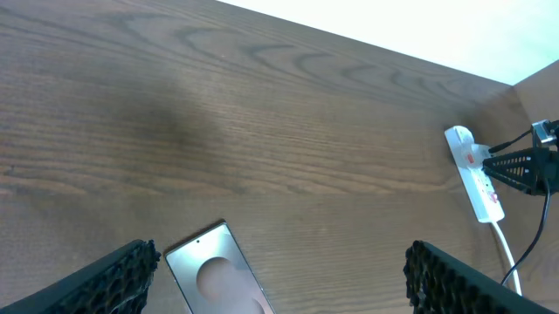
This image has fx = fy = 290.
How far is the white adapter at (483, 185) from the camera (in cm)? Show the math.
Real size ≈ 20.3 cm
Edge pixels: (461, 126), (497, 221)
Apparent size = √((497 − 461)² + (221 − 126)²) = 102 px
Distance from the camera = focal length × real size / apparent size = 290 × 20.3 / 102 = 57.7 cm
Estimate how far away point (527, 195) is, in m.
0.676
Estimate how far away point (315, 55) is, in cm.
54.8
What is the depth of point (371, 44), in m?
0.648
